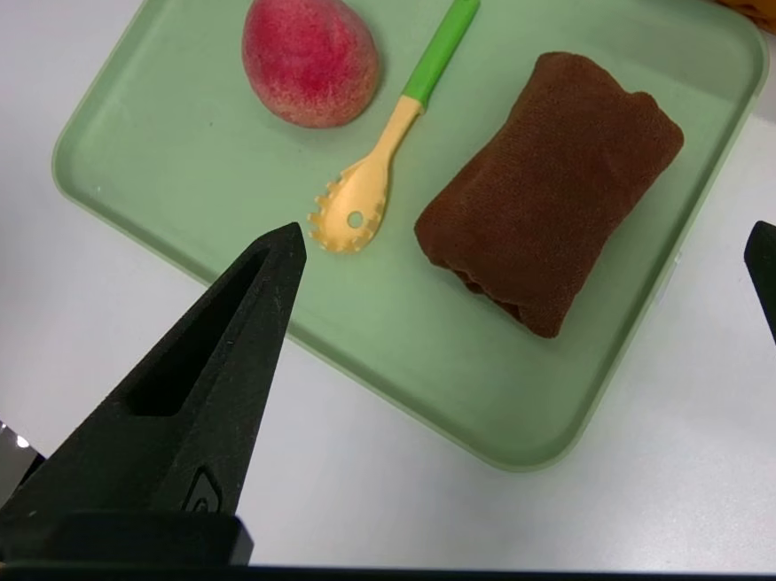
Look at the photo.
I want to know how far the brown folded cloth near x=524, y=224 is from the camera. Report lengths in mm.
252 mm.

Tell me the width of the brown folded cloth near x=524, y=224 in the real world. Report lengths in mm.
72 mm.

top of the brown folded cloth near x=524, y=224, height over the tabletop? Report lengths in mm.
67 mm.

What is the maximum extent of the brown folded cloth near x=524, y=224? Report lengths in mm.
114 mm.

